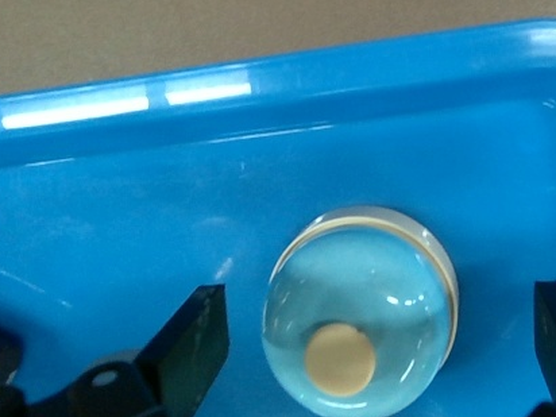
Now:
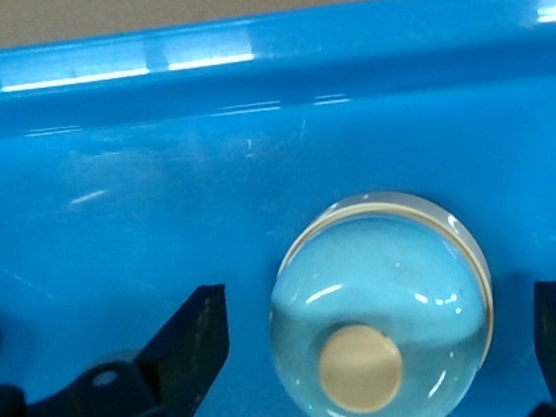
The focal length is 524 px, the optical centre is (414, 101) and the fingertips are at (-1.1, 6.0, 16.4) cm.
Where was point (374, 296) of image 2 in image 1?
[351, 299]
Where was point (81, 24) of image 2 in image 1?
[87, 62]
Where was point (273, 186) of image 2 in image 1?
[265, 202]
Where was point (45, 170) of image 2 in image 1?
[61, 193]
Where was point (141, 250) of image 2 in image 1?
[148, 261]
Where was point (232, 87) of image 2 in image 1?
[225, 119]
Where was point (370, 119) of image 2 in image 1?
[350, 142]
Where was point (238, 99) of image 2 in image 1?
[231, 128]
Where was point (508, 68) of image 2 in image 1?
[468, 96]
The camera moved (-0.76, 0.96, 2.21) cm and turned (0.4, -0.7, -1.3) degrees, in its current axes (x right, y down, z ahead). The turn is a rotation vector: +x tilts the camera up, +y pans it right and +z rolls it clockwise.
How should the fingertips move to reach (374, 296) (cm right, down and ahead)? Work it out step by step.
Match in image 1: (351, 299)
Lens distortion: small
Without the rotation = (351, 299) rotated by (-0.4, 0.7, 1.3) degrees = (353, 301)
Parallax in x = 353 − 374 = -21 px
Pixels from centre = 353 − 414 = -61 px
Depth = (focal length × move right − pixels from centre × move ahead) ÷ parallax = (524 × (-0.76) − (-61) × 2.21) ÷ (-21) = (-398.24 − (-134.81)) ÷ (-21) = -263.43 ÷ (-21) = 12.5 cm
Right of the camera = (x − centre x) × depth ÷ focal length = (374 − 414) × 12.5 ÷ 524 = -1.0 cm
Down from the camera = (y − centre y) × depth ÷ focal length = (296 − 101) × 12.5 ÷ 524 = 4.7 cm
Offset = (right, down, depth) − fingertips = (-1.0, 4.7, 12.5) − (-1.1, 6.0, 16.4) = (0.1, -1.3, -3.9) cm
Between the fingers? maybe
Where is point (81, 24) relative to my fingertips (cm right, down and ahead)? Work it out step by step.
Match in image 1: (87, 62)
Lens distortion: small
Without the rotation = (87, 62) rotated by (-0.4, 0.7, 1.3) degrees = (97, 59)
Parallax in y = 59 − 24 = 35 px
Pixels from centre = 59 − 101 = -42 px
Depth = (focal length × move down − pixels from centre × move ahead) ÷ parallax = (524 × 0.96 − (-42) × 2.21) ÷ 35 = (503.04 − (-92.82)) ÷ 35 = 595.86 ÷ 35 = 17.0 cm
Right of the camera = (x − centre x) × depth ÷ focal length = (81 − 414) × 17.0 ÷ 524 = -10.8 cm
Down from the camera = (y − centre y) × depth ÷ focal length = (24 − 101) × 17.0 ÷ 524 = -2.5 cm
Offset = (right, down, depth) − fingertips = (-10.8, -2.5, 17.0) − (-1.1, 6.0, 16.4) = (-9.7, -8.5, 0.6) cm
Between the fingers? no
